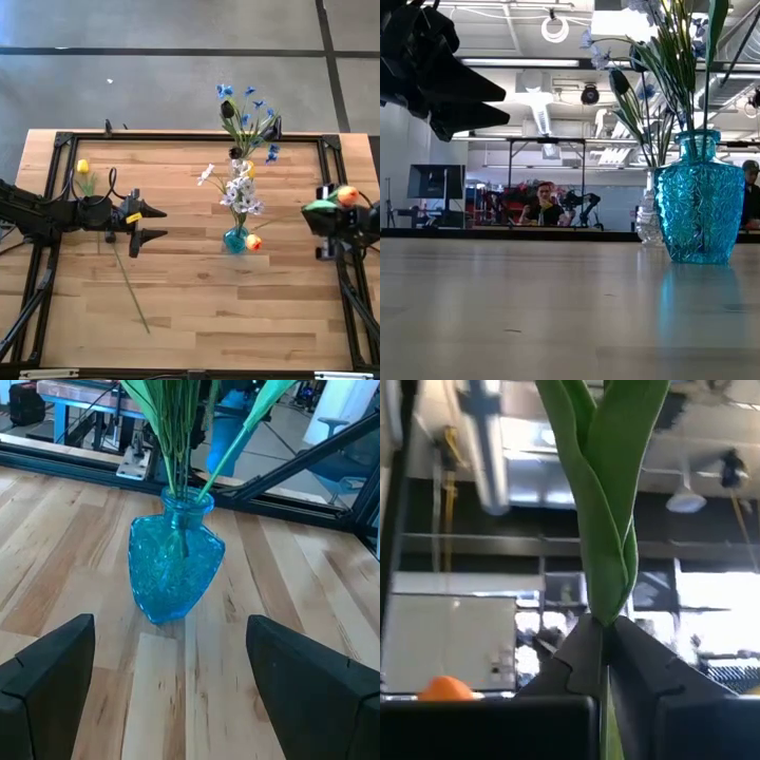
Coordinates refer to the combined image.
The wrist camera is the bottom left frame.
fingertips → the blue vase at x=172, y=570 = 7.4 in
